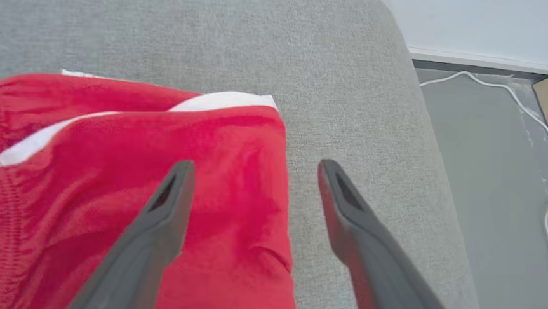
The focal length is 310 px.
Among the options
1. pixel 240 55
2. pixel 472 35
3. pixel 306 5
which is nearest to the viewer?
pixel 240 55

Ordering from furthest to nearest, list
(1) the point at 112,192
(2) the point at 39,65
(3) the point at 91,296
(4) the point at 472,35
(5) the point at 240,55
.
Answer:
1. (4) the point at 472,35
2. (5) the point at 240,55
3. (2) the point at 39,65
4. (1) the point at 112,192
5. (3) the point at 91,296

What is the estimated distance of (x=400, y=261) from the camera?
7.1cm

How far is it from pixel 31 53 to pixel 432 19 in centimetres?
59.2

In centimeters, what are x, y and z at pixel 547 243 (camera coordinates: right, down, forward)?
(57.0, 18.5, 65.7)

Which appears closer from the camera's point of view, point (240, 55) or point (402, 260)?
point (402, 260)

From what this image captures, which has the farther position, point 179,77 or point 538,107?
point 538,107

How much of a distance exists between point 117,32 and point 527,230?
2.665ft

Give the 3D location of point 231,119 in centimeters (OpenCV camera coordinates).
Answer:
(-2.6, -2.2, 19.0)

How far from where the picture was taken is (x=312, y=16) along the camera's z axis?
28.9cm

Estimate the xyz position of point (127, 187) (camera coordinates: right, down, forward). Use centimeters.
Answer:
(-7.9, 1.8, 16.6)

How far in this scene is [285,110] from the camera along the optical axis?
9.34 inches

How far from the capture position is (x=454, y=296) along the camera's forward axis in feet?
0.783

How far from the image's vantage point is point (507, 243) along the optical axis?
639 mm

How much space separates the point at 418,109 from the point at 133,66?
24.9 centimetres

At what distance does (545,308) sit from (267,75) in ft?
2.497

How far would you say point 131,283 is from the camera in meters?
0.066

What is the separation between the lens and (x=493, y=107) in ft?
2.477

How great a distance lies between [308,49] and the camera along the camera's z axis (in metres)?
0.271

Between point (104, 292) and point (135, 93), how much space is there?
0.457 ft

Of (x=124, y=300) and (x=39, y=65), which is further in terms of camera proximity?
(x=39, y=65)

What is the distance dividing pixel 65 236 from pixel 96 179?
31 millimetres

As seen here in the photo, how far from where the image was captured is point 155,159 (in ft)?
0.562
